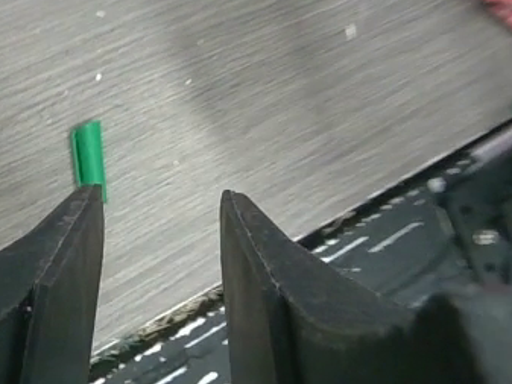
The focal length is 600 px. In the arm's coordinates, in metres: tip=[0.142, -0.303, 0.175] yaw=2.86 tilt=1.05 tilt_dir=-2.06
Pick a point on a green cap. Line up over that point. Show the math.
Green cap: at (87, 135)
Going straight down, the gripper lands at: (52, 205)
Gap right in the image ≈ 0.014 m
Gap up in the image ≈ 0.035 m
Image right, in the arm's axes = (cos(yaw), sin(yaw)) = (cos(2.86), sin(2.86)) = (-0.961, 0.278)
Image up, in the arm's axes = (-sin(yaw), cos(yaw)) = (-0.278, -0.961)
Move = gap right * image right + gap up * image up = 0.014 * (-0.961, 0.278) + 0.035 * (-0.278, -0.961) = (-0.023, -0.030) m
New position = tip + move = (0.142, -0.303) + (-0.023, -0.030) = (0.119, -0.333) m
Length of the move = sqrt((-0.023)^2 + (-0.030)^2) = 0.038 m
Already lined up (within 0.02 m)? 0.038 >= 0.02, so no
